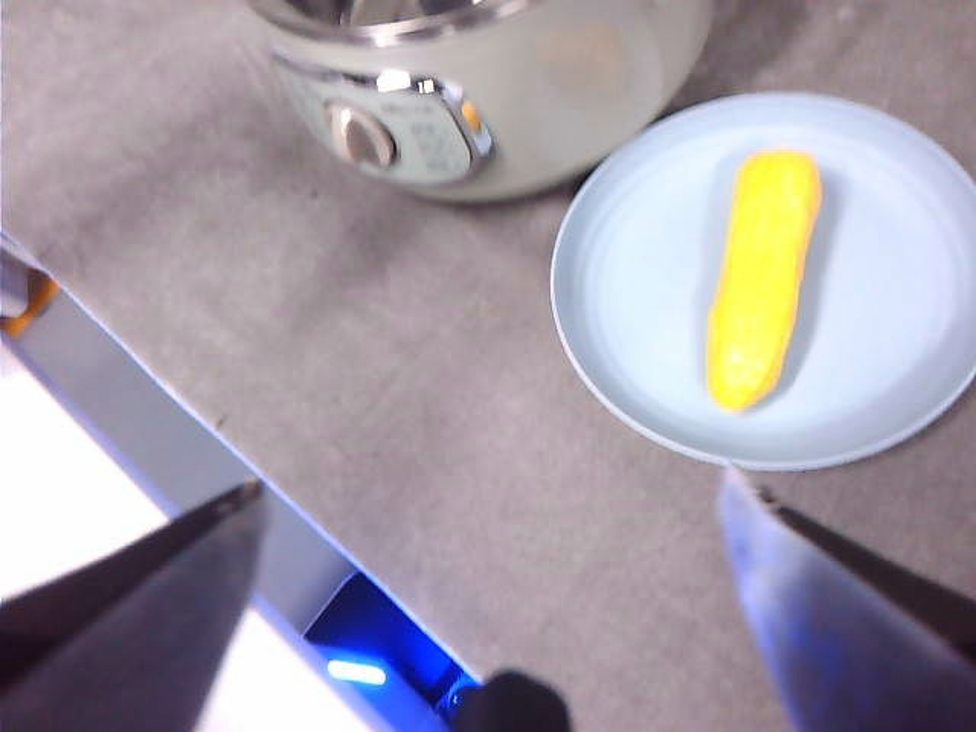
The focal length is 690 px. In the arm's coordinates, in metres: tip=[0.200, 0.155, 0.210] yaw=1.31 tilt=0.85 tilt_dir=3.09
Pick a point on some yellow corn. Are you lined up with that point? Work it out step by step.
Yellow corn: pixel (761, 275)
Going straight down, the gripper lands at: (597, 612)
Gap right in the image: about 0.086 m
Gap up in the image: about 0.140 m
Image right, in the arm's axes = (cos(yaw), sin(yaw)) = (cos(1.31), sin(1.31)) = (0.258, 0.966)
Image up, in the arm's axes = (-sin(yaw), cos(yaw)) = (-0.966, 0.258)
Move = gap right * image right + gap up * image up = 0.086 * (0.258, 0.966) + 0.140 * (-0.966, 0.258) = (-0.113, 0.119) m
Goal = tip + move = (0.200, 0.155) + (-0.113, 0.119) = (0.087, 0.274) m
Length of the move = sqrt((-0.113)^2 + 0.119^2) = 0.164 m
Lined up (within 0.02 m)? 0.164 >= 0.02, so no
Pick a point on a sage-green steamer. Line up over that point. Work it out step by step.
Sage-green steamer: pixel (610, 92)
Going straight down, the gripper lands at: (597, 612)
Gap right in the image: about 0.025 m
Gap up in the image: about 0.231 m
Image right, in the arm's axes = (cos(yaw), sin(yaw)) = (cos(1.31), sin(1.31)) = (0.258, 0.966)
Image up, in the arm's axes = (-sin(yaw), cos(yaw)) = (-0.966, 0.258)
Move = gap right * image right + gap up * image up = 0.025 * (0.258, 0.966) + 0.231 * (-0.966, 0.258) = (-0.217, 0.084) m
Goal = tip + move = (0.200, 0.155) + (-0.217, 0.084) = (-0.017, 0.239) m
Length of the move = sqrt((-0.217)^2 + 0.084^2) = 0.233 m
Lined up before the move (within 0.02 m)? 0.233 >= 0.02, so no
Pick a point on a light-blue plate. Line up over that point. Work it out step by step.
Light-blue plate: pixel (641, 292)
Going straight down, the gripper lands at: (597, 612)
Gap right in the image: about 0.032 m
Gap up in the image: about 0.156 m
Image right, in the arm's axes = (cos(yaw), sin(yaw)) = (cos(1.31), sin(1.31)) = (0.258, 0.966)
Image up, in the arm's axes = (-sin(yaw), cos(yaw)) = (-0.966, 0.258)
Move = gap right * image right + gap up * image up = 0.032 * (0.258, 0.966) + 0.156 * (-0.966, 0.258) = (-0.142, 0.071) m
Goal = tip + move = (0.200, 0.155) + (-0.142, 0.071) = (0.058, 0.226) m
Length of the move = sqrt((-0.142)^2 + 0.071^2) = 0.159 m
Lined up before the move (within 0.02 m)? 0.159 >= 0.02, so no
